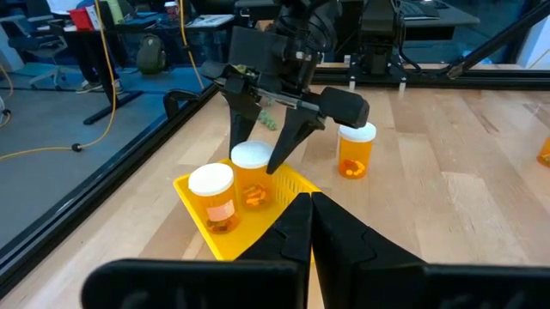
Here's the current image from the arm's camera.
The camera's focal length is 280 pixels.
What's nearer the camera in this picture, the orange pill bottle located at (356, 138) or the yellow basket?

The yellow basket

What's the camera depth reading for the white cap located at (210, 178)?

Roughly 11.0 inches

In the real world, how wide is the white cap located at (210, 178)?

Roughly 1.8 inches

